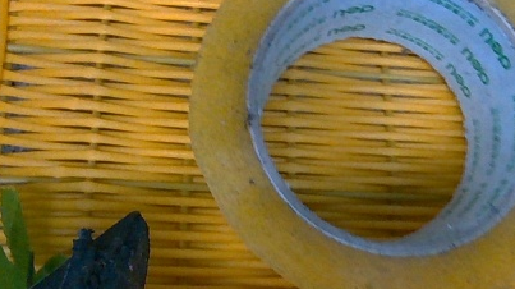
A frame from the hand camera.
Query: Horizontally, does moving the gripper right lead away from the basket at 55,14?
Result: yes
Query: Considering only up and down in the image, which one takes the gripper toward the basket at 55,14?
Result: up
